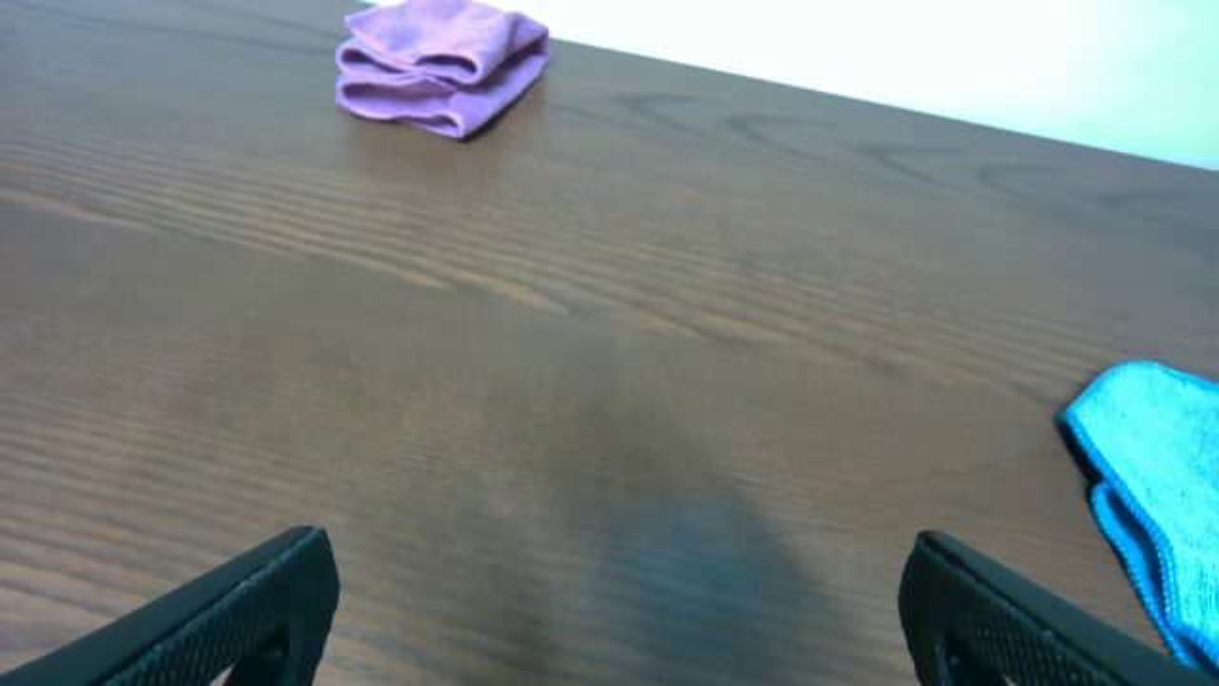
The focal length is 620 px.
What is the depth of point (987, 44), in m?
0.54
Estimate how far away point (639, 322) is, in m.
0.33
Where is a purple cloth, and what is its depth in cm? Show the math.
Pixel: (442, 58)
Edges: (345, 42), (529, 85)
Apparent size = √((529 − 345)² + (85 − 42)²) = 189 px
Actual size ≈ 12.9 cm
Distance = focal length × actual size ÷ apparent size = 620 × 12.9 ÷ 189 = 42.3 cm
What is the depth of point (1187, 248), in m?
0.46
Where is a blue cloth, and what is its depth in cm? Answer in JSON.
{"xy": [1139, 420], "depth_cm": 30.7}
